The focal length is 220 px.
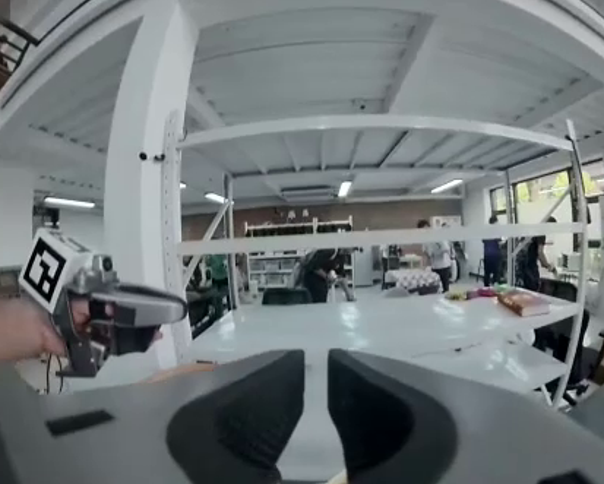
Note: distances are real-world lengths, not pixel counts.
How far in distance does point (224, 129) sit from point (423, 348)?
3.697 ft

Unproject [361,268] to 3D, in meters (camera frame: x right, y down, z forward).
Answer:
(1.493, 0.662, 5.305)

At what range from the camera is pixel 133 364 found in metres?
0.673

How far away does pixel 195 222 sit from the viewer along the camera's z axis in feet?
16.896

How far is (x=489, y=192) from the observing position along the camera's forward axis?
14.260 feet

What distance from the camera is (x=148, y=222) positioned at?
0.716m

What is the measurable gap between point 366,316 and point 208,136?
42.89 inches

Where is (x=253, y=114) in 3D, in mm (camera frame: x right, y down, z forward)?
(-552, -1416, 2219)

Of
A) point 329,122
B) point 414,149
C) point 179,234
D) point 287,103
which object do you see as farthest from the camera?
point 287,103

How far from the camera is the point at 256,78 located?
1.643 m

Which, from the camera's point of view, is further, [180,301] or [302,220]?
[302,220]

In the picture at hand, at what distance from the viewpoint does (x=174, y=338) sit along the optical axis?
782 millimetres

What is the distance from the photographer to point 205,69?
1.431m

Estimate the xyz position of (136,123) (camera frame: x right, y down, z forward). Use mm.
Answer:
(-641, -449, 674)

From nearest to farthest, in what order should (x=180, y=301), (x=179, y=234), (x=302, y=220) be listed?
(x=180, y=301)
(x=179, y=234)
(x=302, y=220)

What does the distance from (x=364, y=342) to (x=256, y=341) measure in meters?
0.437

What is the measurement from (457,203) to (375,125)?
5.732 meters

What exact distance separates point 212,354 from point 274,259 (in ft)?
14.212

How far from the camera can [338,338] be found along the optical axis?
2.780 ft

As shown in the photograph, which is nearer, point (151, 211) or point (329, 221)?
point (151, 211)

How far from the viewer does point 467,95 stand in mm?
1713

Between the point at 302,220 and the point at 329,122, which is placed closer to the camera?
the point at 329,122

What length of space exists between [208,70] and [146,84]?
3.622ft
